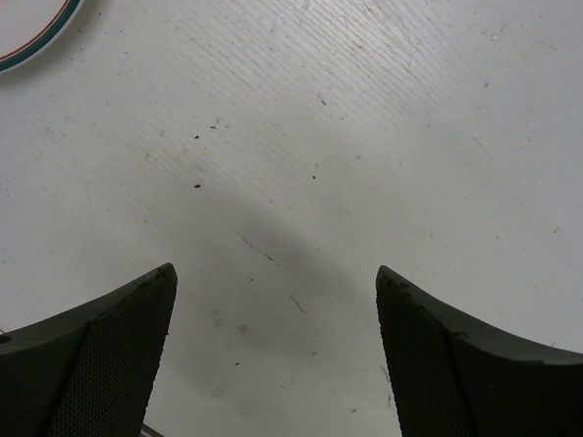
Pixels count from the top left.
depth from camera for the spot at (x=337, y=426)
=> 27 cm
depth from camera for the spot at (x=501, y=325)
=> 25 cm
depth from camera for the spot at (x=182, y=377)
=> 26 cm
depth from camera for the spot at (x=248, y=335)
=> 25 cm
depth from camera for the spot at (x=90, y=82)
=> 21 cm
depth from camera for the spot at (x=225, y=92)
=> 22 cm
